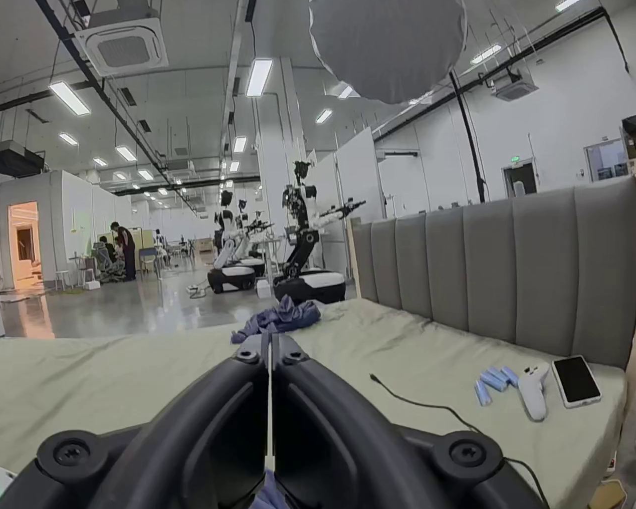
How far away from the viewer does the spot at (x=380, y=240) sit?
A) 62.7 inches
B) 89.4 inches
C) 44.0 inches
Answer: C) 44.0 inches
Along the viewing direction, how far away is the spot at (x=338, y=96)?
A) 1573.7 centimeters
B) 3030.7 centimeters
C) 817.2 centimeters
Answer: C) 817.2 centimeters
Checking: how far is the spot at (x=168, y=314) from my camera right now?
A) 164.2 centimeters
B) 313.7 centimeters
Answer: B) 313.7 centimeters
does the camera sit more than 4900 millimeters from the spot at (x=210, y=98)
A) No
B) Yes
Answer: B) Yes
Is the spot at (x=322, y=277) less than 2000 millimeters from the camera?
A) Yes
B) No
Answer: B) No
